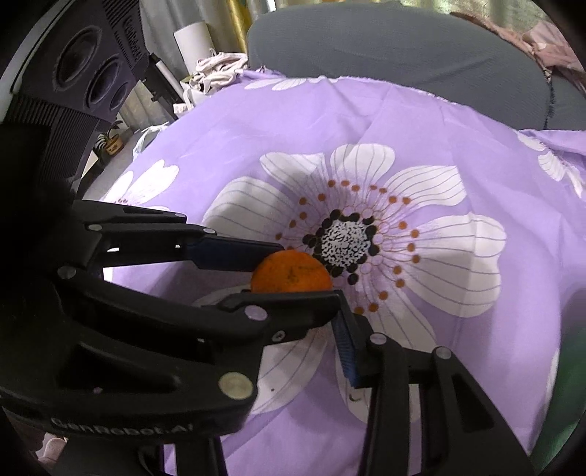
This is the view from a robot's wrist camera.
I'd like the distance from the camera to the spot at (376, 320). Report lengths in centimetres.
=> roughly 12.8 centimetres
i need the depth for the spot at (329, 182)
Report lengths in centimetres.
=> roughly 15.9 centimetres
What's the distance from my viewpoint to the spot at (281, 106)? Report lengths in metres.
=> roughly 0.301 metres
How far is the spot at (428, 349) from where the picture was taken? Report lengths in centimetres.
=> roughly 11.0 centimetres
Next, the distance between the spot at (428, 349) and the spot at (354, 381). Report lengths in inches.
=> roughly 3.2 inches
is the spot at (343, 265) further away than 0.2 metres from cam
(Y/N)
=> N
